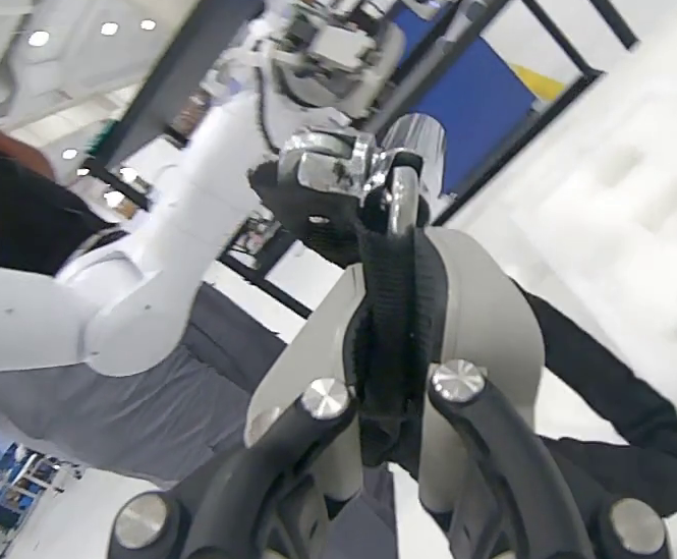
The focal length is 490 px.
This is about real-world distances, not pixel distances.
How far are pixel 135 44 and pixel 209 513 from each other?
20.012ft

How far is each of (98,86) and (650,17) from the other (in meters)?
5.321

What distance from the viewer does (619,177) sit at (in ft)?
1.305

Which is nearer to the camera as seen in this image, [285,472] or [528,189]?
[285,472]

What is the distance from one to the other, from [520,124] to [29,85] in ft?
17.074

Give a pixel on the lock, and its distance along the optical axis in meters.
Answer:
(329,171), 0.129 meters

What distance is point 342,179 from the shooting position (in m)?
0.128

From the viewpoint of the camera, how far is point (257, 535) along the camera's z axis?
0.068 metres

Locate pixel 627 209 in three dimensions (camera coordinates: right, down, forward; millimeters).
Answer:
(235, -58, 371)

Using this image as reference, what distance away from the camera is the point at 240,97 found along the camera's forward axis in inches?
15.73

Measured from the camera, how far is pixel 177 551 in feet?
0.238

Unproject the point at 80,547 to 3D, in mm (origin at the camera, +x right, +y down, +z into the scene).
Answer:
(-1854, 1921, 3727)

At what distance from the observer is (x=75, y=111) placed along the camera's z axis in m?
5.078

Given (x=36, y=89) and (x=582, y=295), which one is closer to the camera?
(x=582, y=295)

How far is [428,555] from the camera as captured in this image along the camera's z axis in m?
0.395

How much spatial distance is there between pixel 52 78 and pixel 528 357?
19.993 feet

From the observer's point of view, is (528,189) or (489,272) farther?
(528,189)

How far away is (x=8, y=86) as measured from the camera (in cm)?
502.8
